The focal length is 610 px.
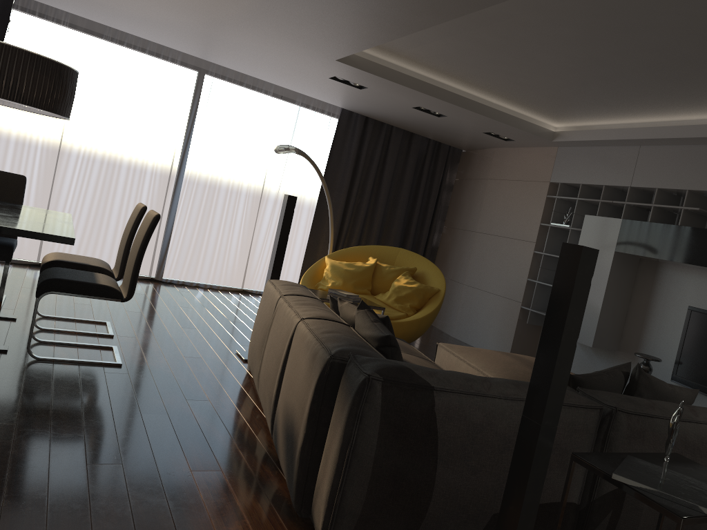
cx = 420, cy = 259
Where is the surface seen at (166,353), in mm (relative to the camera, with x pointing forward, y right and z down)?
(4215, -1765, 658)

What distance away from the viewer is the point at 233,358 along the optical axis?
4480 mm

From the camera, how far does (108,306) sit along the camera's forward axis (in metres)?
5.25

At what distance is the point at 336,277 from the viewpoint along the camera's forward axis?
627 cm

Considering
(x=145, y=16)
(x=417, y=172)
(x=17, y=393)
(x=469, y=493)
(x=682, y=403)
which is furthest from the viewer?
(x=417, y=172)

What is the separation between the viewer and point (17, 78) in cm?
340

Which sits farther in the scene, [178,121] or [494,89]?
[178,121]

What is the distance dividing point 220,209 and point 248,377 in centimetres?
365

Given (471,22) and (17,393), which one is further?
(471,22)

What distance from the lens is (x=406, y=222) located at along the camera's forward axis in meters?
8.53

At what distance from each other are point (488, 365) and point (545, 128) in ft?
10.6

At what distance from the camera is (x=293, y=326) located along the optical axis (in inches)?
120

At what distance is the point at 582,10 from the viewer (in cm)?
357

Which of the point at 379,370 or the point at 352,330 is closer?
the point at 379,370

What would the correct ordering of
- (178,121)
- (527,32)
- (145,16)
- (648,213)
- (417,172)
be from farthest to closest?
(417,172)
(178,121)
(648,213)
(145,16)
(527,32)

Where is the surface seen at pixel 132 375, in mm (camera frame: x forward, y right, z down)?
(3607, -1708, 694)

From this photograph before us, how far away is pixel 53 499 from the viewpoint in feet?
7.00

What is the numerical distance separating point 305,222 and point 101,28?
10.1 ft

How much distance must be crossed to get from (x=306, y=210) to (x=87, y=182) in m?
2.52

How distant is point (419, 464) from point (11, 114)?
5846 millimetres

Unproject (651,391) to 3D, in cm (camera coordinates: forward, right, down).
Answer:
(292, 111, 64)

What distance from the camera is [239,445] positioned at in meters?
2.95

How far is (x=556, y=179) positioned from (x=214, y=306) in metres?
3.92
